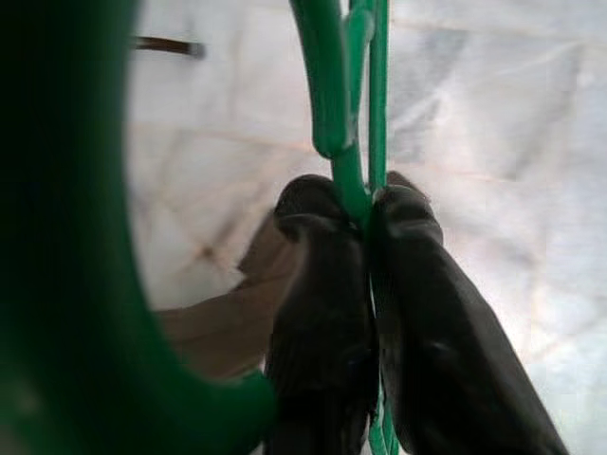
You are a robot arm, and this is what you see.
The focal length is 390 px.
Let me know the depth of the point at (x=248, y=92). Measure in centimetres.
About 75.7 cm.

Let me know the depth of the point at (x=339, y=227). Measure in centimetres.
About 7.5 cm.

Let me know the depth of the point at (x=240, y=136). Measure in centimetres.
About 75.7 cm.

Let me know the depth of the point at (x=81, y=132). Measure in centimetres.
About 7.2 cm.

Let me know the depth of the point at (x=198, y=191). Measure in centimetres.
About 77.3 cm.

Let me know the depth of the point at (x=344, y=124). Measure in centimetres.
About 7.3 cm.

